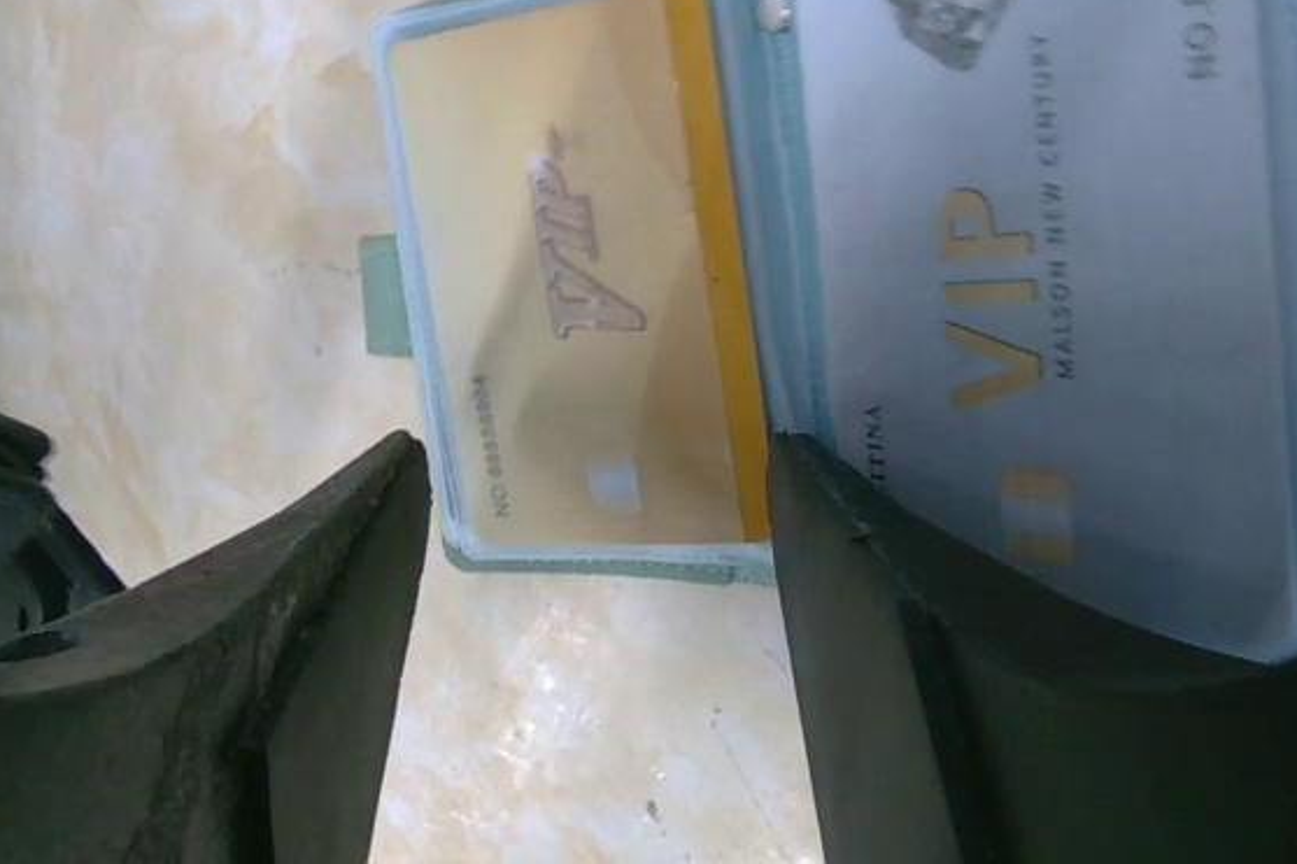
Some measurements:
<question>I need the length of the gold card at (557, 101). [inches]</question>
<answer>Roughly 3.3 inches.</answer>
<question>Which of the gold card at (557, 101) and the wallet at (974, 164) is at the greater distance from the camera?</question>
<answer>The gold card.</answer>
